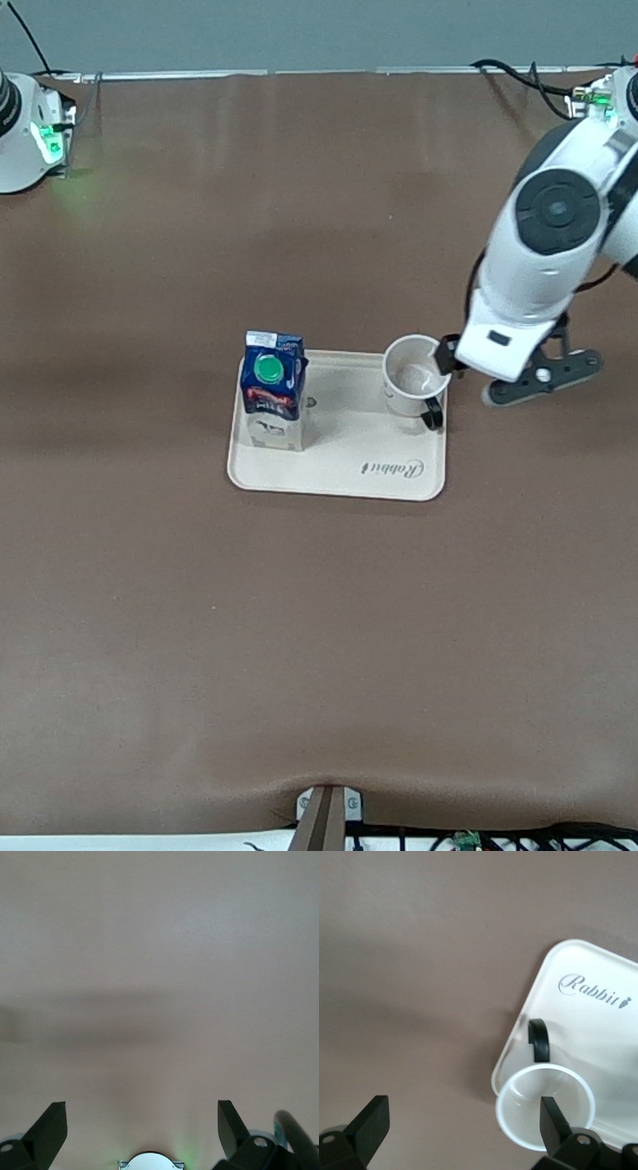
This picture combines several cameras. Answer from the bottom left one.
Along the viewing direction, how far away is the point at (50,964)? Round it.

61cm from the camera.

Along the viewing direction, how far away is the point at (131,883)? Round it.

56cm from the camera.

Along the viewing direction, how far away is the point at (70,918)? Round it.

58cm from the camera.

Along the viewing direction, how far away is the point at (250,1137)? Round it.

11cm from the camera.

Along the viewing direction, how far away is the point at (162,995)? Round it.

61cm from the camera.

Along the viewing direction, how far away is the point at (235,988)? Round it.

60cm from the camera.

